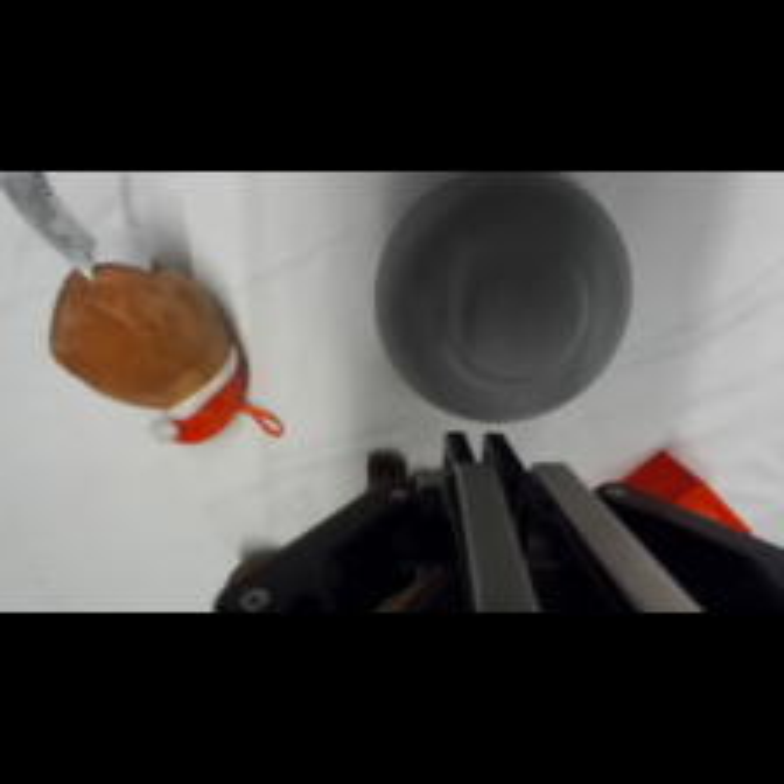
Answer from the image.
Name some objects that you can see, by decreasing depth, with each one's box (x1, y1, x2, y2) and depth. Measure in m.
- brown object: [368, 452, 410, 490]; 0.337 m
- red block: [623, 452, 752, 536]; 0.317 m
- gray bowl: [374, 175, 634, 424]; 0.246 m
- brown object: [49, 266, 231, 410]; 0.242 m
- brown plush toy: [4, 172, 284, 444]; 0.240 m

